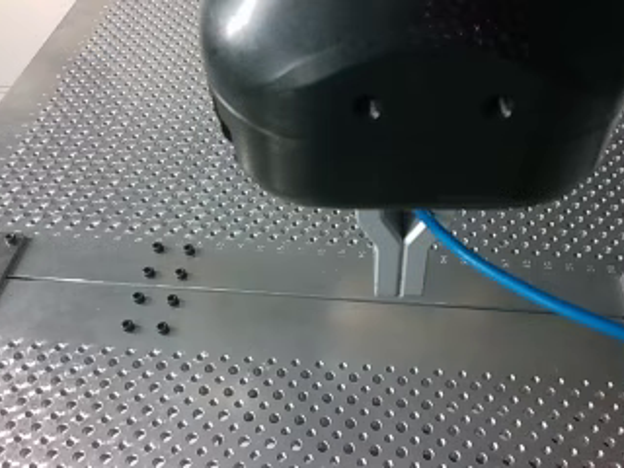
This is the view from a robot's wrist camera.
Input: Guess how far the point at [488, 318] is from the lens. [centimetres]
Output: 51.8 cm
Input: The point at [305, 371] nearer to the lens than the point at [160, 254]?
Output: yes
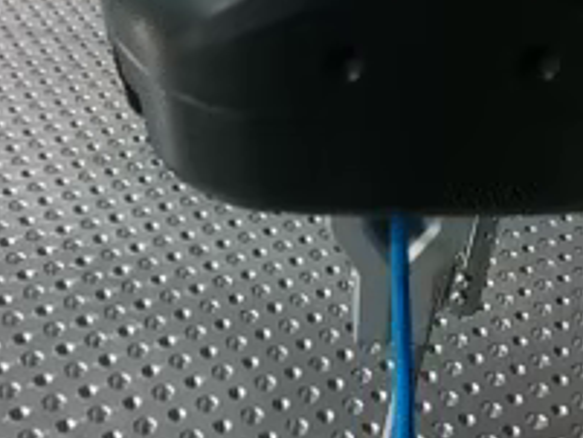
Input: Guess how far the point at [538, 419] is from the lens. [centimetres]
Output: 38.7 cm
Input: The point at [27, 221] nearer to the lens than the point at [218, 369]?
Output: no
